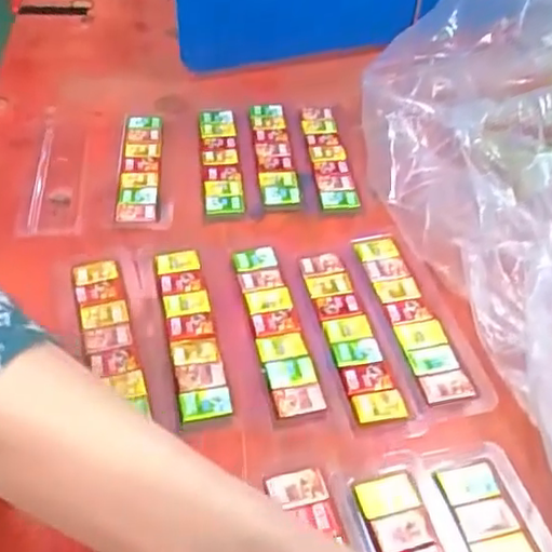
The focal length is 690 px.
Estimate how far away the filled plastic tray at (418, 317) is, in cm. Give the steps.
Opposite edges: (368, 236), (459, 402)
Physical size ≈ 10.7 cm
Size in pixels = √((459 − 368)² + (402 − 236)²) = 189 px
Depth = focal length × physical size ÷ size in pixels = 690 × 10.7 ÷ 189 = 39.1 cm
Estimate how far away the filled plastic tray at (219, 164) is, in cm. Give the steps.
Opposite edges: (215, 109), (225, 217)
Physical size ≈ 7.6 cm
Size in pixels = √((225 − 215)² + (217 − 109)²) = 108 px
Depth = focal length × physical size ÷ size in pixels = 690 × 7.6 ÷ 108 = 48.6 cm
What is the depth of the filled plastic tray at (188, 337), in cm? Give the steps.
Opposite edges: (179, 251), (207, 421)
Physical size ≈ 9.6 cm
Size in pixels = √((207 − 179)² + (421 − 251)²) = 172 px
Depth = focal length × physical size ÷ size in pixels = 690 × 9.6 ÷ 172 = 38.5 cm
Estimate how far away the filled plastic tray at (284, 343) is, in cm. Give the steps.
Opposite edges: (252, 248), (303, 415)
Physical size ≈ 9.8 cm
Size in pixels = √((303 − 252)² + (415 − 248)²) = 175 px
Depth = focal length × physical size ÷ size in pixels = 690 × 9.8 ÷ 175 = 38.6 cm
